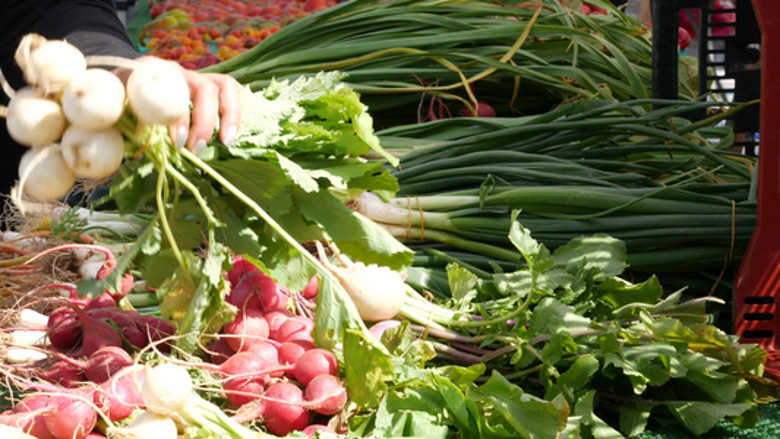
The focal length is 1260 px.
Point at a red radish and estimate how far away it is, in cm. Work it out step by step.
Location: (258, 293)
Endpoints: (230, 291), (289, 294)
Span in the image = √((289 − 230)² + (294 − 291)²) = 59 px
Actual span ≈ 4.9 cm
Distance from the camera = focal length × actual span / span in the image = 1260 × 4.9 / 59 = 104.6 cm
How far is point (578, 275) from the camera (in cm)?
109.5
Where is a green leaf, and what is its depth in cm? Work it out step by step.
Location: (354, 231)
Endpoints: (297, 195), (407, 265)
Span in the image = √((407 − 297)² + (265 − 195)²) = 130 px
Actual span ≈ 10.1 cm
Distance from the camera = focal length × actual span / span in the image = 1260 × 10.1 / 130 = 97.9 cm
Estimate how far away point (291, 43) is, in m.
1.619
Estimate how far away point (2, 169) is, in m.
1.466
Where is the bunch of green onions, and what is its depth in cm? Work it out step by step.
Location: (575, 183)
Endpoints: (365, 198), (751, 186)
Span in the image = √((751 − 365)² + (198 − 186)²) = 386 px
Actual span ≈ 40.0 cm
Distance from the camera = focal length × actual span / span in the image = 1260 × 40.0 / 386 = 130.6 cm
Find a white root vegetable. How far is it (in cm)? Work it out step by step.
Location: (368, 286)
Endpoints: (316, 243), (400, 310)
Span in the image = √((400 − 316)² + (310 − 243)²) = 107 px
Actual span ≈ 9.1 cm
Distance from the camera = focal length × actual span / span in the image = 1260 × 9.1 / 107 = 107.2 cm
